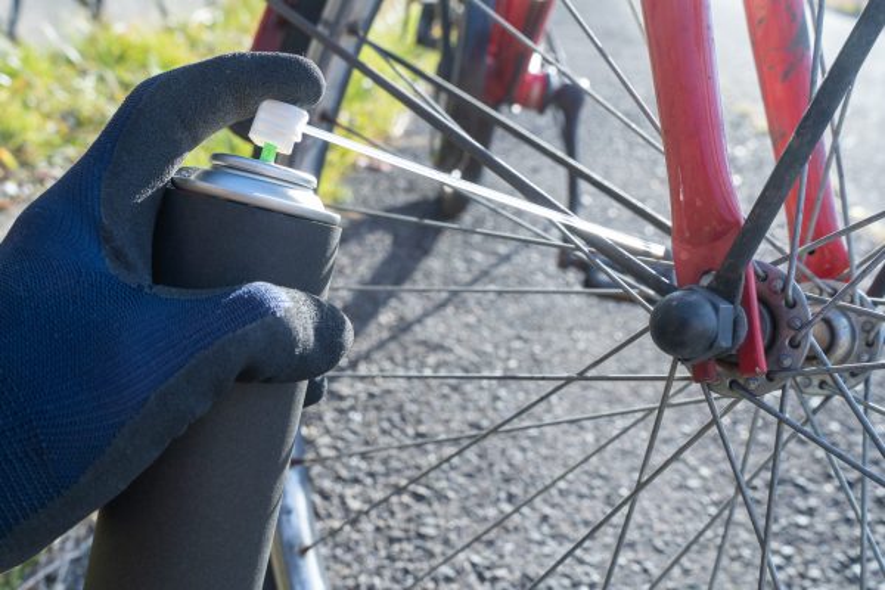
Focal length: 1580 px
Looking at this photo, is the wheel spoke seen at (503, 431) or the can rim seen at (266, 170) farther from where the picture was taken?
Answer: The wheel spoke
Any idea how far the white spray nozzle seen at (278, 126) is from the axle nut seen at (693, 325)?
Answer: 15.3 centimetres
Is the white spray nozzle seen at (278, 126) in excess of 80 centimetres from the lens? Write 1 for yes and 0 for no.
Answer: 0
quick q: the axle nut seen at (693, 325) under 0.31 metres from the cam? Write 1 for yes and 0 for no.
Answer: 0
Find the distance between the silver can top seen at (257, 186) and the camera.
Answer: 48.7 centimetres
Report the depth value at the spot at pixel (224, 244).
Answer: 49.0 centimetres
